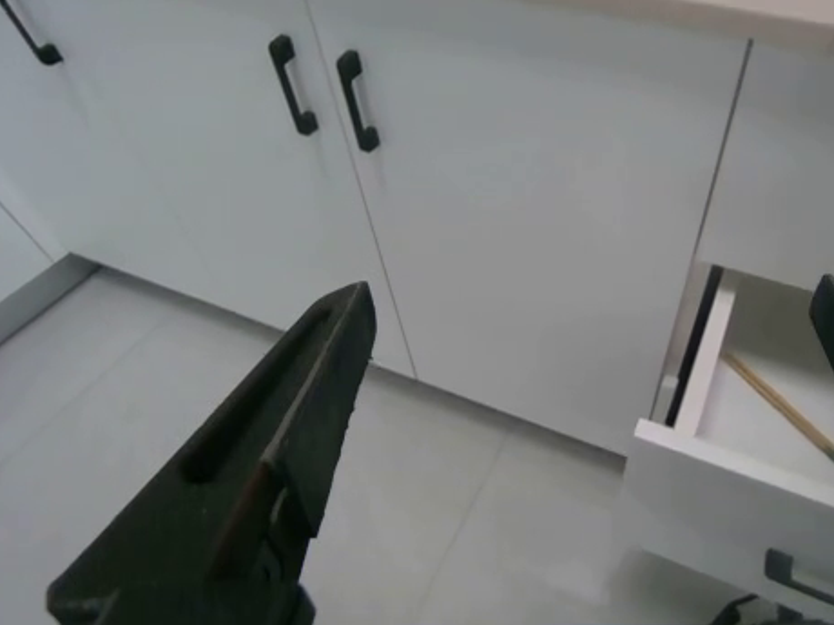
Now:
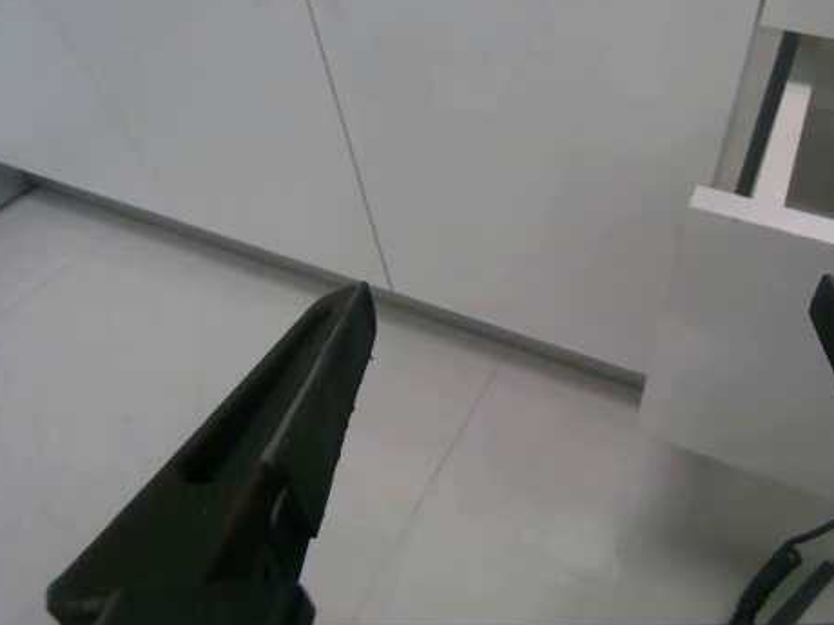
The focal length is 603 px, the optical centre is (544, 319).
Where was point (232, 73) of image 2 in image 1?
[296, 231]
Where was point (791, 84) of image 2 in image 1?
[720, 296]
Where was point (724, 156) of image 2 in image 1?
[677, 328]
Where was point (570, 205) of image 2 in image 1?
[563, 343]
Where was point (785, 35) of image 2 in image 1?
[713, 267]
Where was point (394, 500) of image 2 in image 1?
[423, 554]
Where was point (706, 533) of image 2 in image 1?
[671, 580]
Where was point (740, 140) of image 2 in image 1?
[688, 320]
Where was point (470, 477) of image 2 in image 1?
[483, 534]
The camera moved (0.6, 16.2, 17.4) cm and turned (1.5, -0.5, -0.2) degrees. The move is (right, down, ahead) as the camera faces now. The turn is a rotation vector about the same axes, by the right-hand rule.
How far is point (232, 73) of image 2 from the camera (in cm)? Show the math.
Same point in image 1: (296, 231)
Lens distortion: small
Corrected for the turn = (296, 231) rotated by (-1.5, 0.5, 0.2) degrees = (303, 246)
Shift in y = 246 - 73 = 173 px
Pixels from centre = 246 - 319 = -73 px
Depth = (focal length · move down - pixels from centre · move ahead) / shift = (603 · 16.2 - (-73) · 17.4) / 173 = (9768.6 - (-1270.2)) / 173 = 11038.8 / 173 = 63.8 cm
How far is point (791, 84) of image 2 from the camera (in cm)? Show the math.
Same point in image 1: (720, 296)
Lens distortion: small
Corrected for the turn = (720, 296) rotated by (-1.5, 0.5, 0.2) degrees = (726, 312)
Shift in y = 312 - 84 = 228 px
Pixels from centre = 312 - 319 = -7 px
Depth = (focal length · move down - pixels from centre · move ahead) / shift = (603 · 16.2 - (-7) · 17.4) / 228 = (9768.6 - (-121.8)) / 228 = 9890.4 / 228 = 43.4 cm
